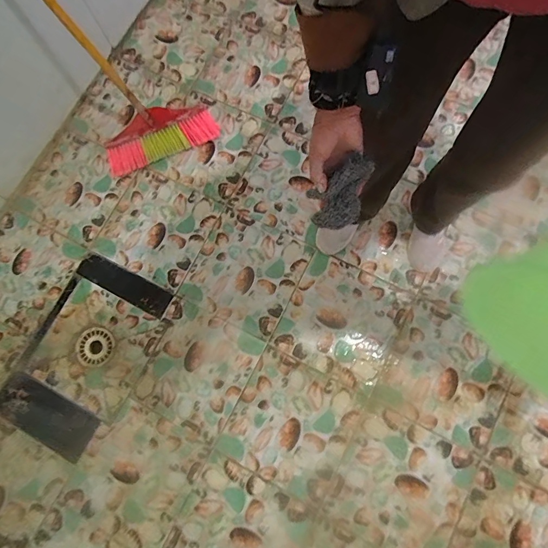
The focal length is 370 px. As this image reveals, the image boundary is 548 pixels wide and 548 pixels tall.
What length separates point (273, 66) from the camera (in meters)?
1.19

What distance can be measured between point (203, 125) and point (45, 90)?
0.64m

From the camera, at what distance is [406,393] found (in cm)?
95.2

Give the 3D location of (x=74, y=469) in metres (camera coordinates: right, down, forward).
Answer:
(-0.515, 0.502, 0.953)

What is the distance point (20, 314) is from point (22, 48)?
795 millimetres

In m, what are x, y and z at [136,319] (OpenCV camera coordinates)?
(-0.384, 0.127, 1.035)

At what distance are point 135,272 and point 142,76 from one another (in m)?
0.66

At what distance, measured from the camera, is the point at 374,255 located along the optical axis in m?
1.02

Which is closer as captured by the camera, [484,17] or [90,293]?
[484,17]

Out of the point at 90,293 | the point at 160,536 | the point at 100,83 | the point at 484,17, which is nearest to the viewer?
the point at 484,17

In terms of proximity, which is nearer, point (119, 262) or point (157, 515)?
point (157, 515)

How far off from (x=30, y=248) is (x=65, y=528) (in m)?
0.75

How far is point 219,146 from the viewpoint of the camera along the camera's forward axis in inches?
44.88

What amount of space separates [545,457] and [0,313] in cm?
146.9

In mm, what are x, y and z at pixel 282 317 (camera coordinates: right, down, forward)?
(25, 118, 1015)

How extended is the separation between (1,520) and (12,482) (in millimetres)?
83

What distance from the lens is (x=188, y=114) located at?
107.6 centimetres

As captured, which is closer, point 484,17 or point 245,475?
point 484,17

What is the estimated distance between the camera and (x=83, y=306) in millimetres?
1050

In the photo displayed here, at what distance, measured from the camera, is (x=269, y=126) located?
3.781 ft

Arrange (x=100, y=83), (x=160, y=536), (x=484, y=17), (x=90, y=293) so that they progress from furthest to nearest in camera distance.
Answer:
1. (x=100, y=83)
2. (x=90, y=293)
3. (x=160, y=536)
4. (x=484, y=17)

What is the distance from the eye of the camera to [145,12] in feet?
4.12

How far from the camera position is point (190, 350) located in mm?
1006
